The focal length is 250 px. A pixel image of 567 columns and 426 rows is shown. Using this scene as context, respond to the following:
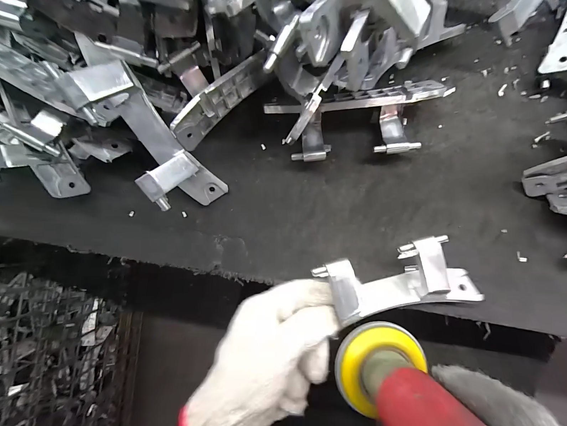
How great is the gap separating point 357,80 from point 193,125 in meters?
0.13

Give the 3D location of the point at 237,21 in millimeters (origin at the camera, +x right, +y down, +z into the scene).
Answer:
(-37, -152, 203)

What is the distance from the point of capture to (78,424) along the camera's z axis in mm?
642

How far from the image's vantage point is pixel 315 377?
0.20 metres

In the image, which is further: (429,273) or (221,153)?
(221,153)

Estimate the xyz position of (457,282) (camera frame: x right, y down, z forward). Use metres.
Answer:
(0.151, 0.060, 0.221)

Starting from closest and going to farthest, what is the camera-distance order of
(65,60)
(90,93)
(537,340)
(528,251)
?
(90,93)
(65,60)
(528,251)
(537,340)

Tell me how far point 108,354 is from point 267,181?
2.595ft

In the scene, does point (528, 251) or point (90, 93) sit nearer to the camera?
point (90, 93)

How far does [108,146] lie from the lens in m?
0.23

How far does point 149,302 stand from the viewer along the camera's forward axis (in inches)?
33.43

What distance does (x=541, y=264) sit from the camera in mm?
228

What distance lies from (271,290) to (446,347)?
12.31 inches

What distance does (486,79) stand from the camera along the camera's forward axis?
239 millimetres

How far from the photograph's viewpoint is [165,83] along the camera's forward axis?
223 millimetres

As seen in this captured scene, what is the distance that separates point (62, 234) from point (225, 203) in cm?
16.3

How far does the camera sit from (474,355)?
34.9 cm

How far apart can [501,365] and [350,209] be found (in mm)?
347

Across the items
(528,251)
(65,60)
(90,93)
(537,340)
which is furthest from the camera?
(537,340)

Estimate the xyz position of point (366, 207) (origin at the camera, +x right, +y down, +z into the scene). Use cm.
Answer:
(7.7, -0.5, 23.6)

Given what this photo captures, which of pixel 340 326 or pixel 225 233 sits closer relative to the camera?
pixel 340 326

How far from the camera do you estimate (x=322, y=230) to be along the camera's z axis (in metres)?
0.23

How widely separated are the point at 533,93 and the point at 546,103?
0.02 metres
